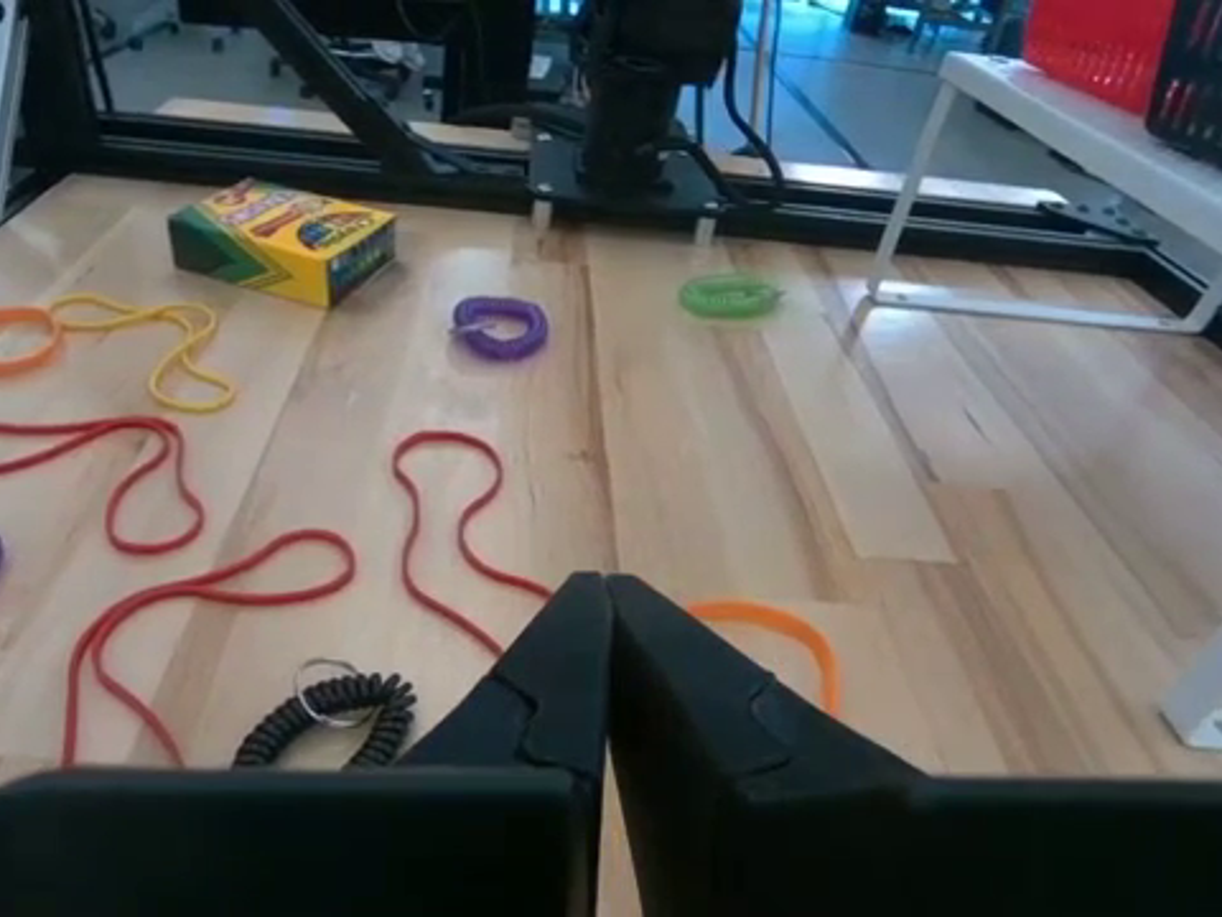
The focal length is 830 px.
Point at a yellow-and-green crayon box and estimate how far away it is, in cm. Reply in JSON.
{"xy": [294, 243], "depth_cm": 41.7}
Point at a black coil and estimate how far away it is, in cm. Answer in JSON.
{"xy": [344, 696], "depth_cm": 23.2}
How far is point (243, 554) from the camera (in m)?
0.282
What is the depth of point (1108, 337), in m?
0.497
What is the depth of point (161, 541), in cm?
28.3
